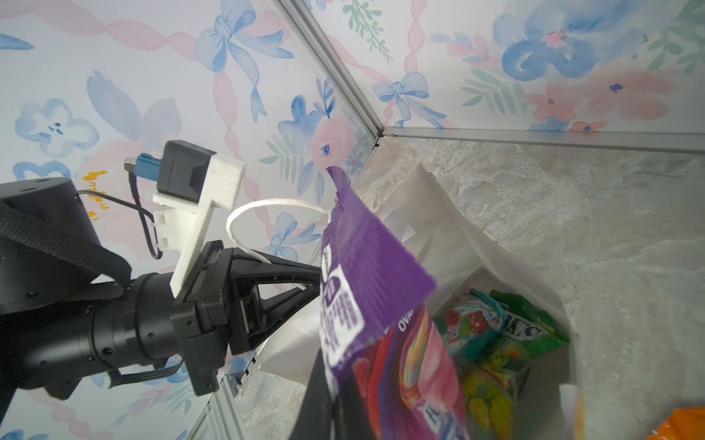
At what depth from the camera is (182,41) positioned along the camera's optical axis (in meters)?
0.407

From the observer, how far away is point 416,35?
41.1 centimetres

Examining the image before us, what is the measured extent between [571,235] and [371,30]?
17.44 inches

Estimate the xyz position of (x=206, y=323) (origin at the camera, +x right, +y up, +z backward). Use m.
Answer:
(-0.077, -0.059, -0.151)

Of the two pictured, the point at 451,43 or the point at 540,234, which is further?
the point at 451,43

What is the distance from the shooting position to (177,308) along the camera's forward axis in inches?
5.80

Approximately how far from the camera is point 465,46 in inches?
14.99

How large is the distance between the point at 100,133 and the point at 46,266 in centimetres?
33.0

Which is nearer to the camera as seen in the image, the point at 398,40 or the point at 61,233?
the point at 61,233

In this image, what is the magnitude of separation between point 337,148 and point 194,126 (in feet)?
1.097

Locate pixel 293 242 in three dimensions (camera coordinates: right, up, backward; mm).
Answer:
(-104, -53, -644)

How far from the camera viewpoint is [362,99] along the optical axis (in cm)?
62.4

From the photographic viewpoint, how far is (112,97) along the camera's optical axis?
368 mm

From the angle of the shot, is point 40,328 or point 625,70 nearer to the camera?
point 40,328

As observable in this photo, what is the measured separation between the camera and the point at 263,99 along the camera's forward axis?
50.9 cm

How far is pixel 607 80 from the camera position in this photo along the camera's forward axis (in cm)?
31.5

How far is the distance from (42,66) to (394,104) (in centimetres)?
59.0

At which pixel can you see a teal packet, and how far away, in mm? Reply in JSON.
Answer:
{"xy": [470, 323], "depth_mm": 299}
